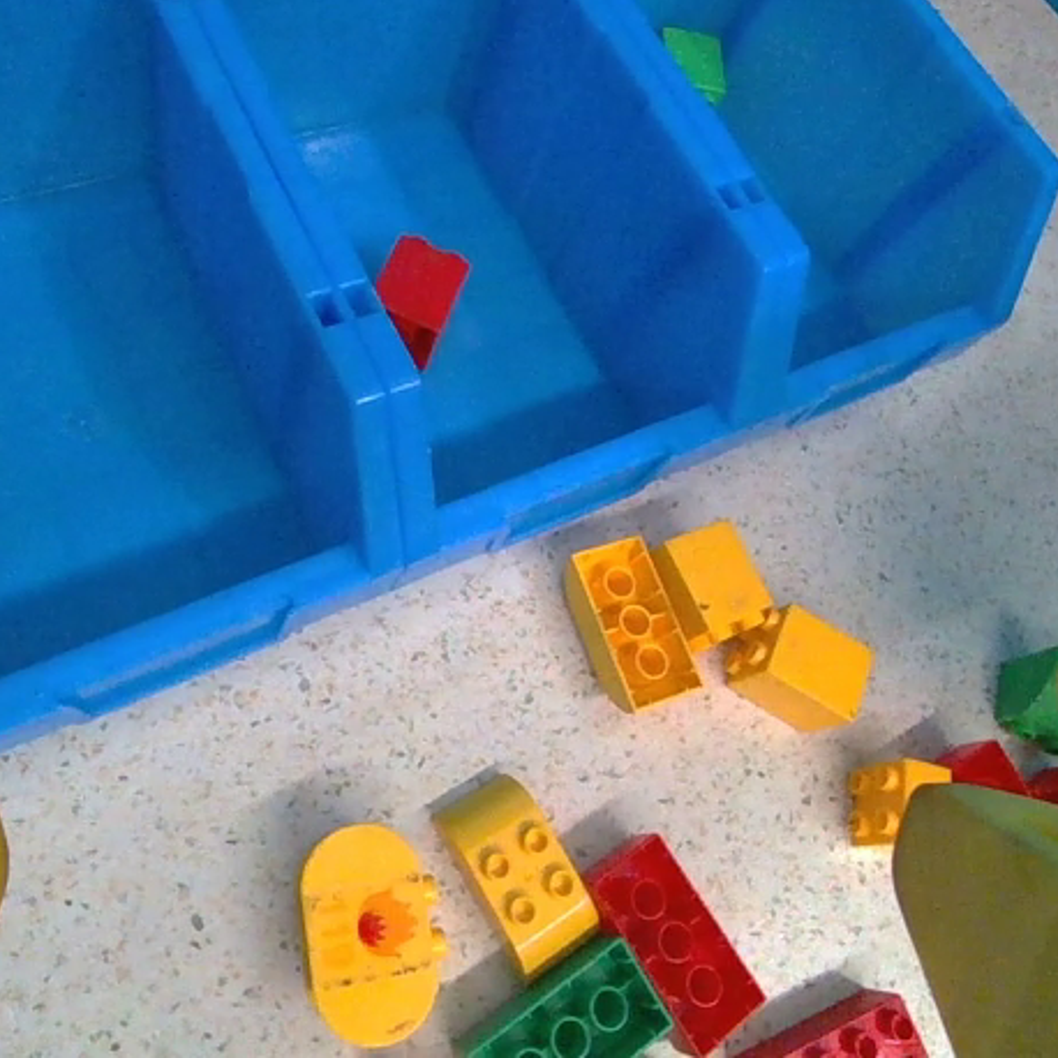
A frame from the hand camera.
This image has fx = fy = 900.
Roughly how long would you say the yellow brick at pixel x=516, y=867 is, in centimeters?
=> approx. 5.9 cm
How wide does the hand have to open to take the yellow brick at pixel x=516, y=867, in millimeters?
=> approx. 31 mm
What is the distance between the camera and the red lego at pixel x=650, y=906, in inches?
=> approx. 12.1 in
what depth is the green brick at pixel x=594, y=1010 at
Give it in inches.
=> approx. 11.7 in
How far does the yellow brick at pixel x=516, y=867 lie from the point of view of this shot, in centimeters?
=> approx. 30.3 cm
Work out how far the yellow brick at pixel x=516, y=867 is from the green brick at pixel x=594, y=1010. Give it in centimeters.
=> approx. 5.3 cm
